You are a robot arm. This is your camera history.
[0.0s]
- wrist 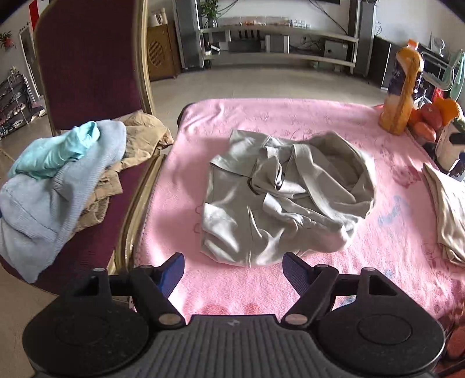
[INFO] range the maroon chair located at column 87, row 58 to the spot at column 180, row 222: 46.1 cm.
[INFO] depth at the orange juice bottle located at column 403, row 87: 37.1 cm.
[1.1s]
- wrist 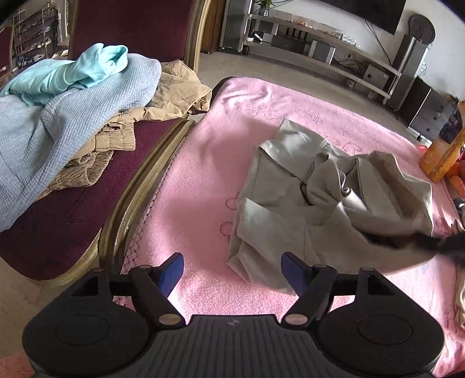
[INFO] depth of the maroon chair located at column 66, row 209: 15.7 cm.
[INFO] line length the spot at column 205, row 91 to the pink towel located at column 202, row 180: 14.4 cm.
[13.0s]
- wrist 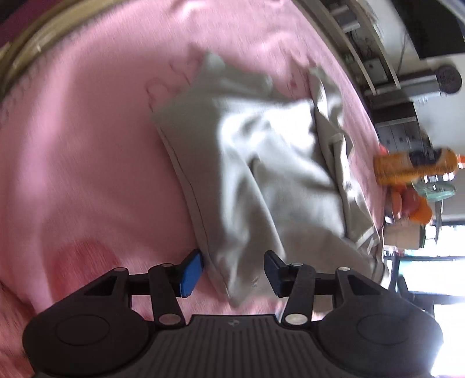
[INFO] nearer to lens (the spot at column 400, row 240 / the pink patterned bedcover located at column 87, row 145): The pink patterned bedcover located at column 87, row 145.
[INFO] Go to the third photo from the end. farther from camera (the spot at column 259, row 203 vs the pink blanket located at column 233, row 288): The spot at column 259, row 203.
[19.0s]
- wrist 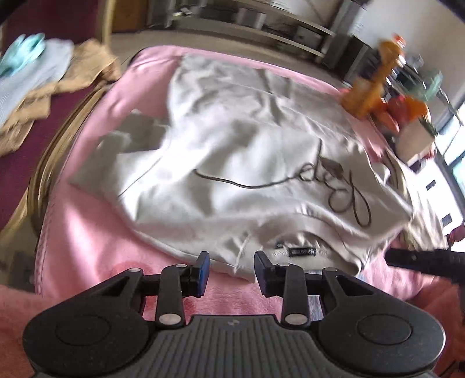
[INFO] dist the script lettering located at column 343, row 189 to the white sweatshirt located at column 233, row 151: 18.3 cm.
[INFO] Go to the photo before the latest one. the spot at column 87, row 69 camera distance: 10.7 cm.
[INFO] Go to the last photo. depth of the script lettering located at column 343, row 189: 31.5 cm.
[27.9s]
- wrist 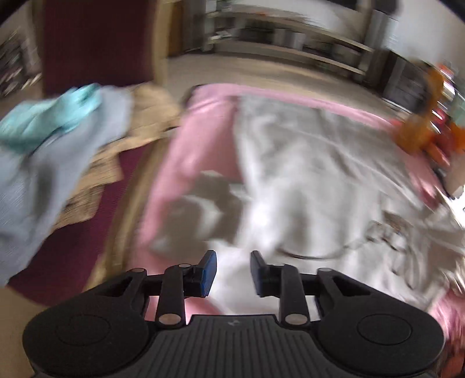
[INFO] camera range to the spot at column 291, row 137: 40.4 cm.
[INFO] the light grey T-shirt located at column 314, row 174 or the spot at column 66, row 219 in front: The spot at column 66, row 219.
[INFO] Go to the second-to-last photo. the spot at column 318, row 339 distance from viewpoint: 5.0 cm.
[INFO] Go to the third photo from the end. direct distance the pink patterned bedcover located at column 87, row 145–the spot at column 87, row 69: 6.2 cm.
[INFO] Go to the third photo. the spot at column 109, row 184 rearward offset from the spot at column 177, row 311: 5.6 cm.
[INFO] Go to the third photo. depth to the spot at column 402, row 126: 170.5 cm.
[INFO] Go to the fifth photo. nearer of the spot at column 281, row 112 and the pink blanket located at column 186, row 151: The pink blanket located at column 186, row 151.
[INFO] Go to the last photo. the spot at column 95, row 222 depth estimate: 20.7 cm.
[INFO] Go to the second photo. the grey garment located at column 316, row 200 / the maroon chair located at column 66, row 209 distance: 27.3 cm.
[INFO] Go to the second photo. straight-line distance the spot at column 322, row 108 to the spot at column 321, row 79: 182.6 cm.
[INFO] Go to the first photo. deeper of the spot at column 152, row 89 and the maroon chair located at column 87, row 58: The spot at column 152, row 89.
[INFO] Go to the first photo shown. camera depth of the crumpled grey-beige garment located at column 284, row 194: 31.4 cm.
